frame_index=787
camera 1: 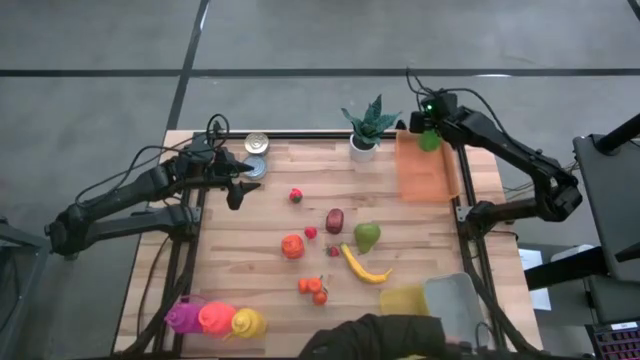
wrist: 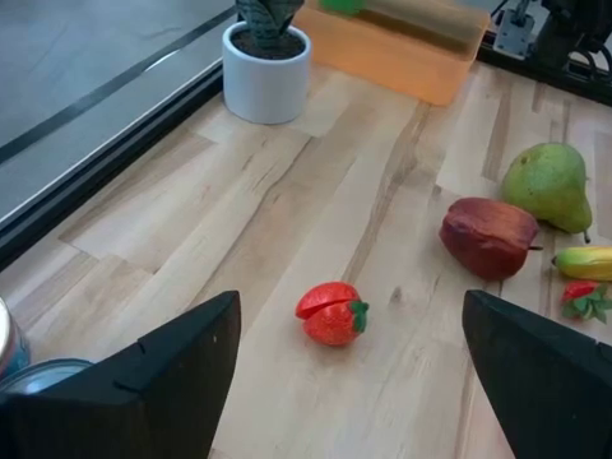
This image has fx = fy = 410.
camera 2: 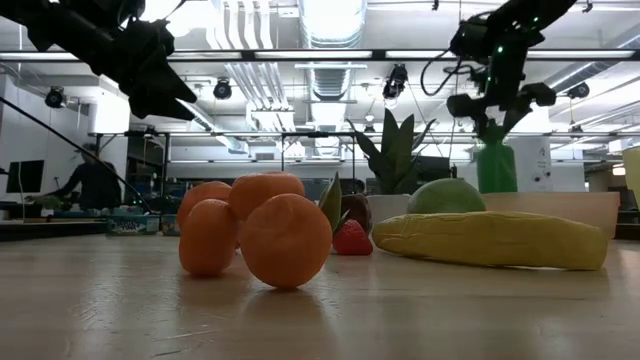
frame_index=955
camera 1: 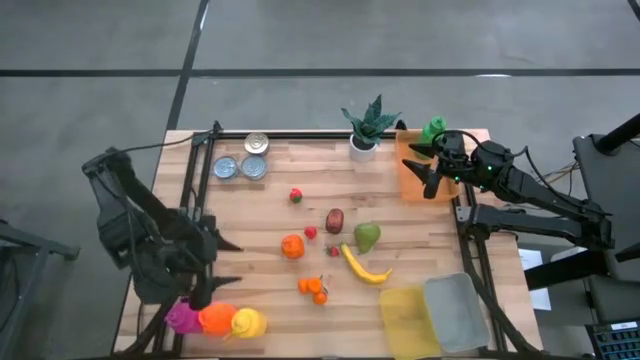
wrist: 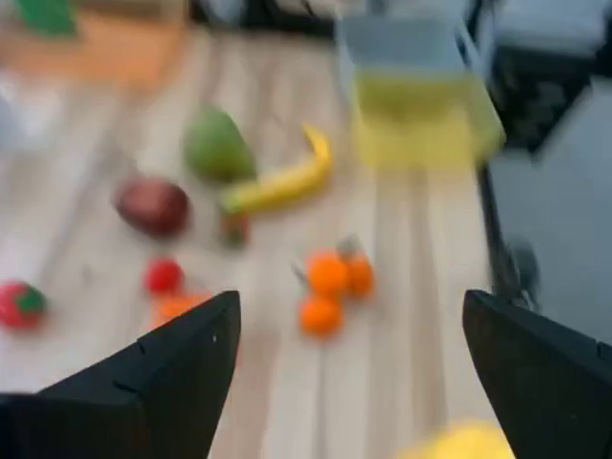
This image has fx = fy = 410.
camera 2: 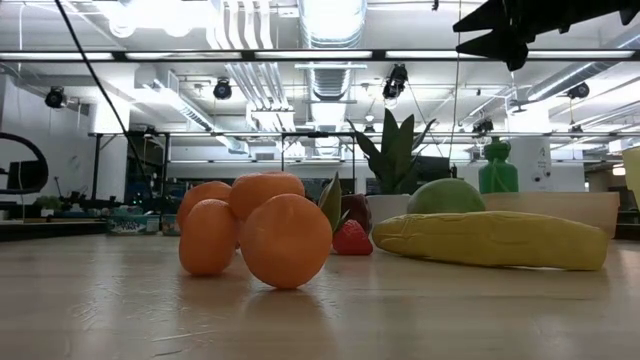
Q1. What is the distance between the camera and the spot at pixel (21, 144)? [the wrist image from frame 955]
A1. 21 inches.

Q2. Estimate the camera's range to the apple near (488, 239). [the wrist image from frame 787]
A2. 13 inches.

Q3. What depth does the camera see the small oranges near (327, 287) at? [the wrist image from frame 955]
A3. 16 inches.

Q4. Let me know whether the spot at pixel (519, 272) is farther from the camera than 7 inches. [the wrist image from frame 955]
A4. Yes.

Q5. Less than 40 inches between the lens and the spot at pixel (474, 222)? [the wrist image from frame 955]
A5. Yes.

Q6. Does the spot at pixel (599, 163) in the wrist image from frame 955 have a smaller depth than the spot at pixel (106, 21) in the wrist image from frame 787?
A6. Yes.

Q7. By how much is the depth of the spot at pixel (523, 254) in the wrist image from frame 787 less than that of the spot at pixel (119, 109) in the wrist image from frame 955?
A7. 10 inches.

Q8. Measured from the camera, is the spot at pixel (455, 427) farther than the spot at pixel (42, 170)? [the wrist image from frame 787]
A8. No.

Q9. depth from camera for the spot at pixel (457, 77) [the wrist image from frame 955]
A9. 23 inches.

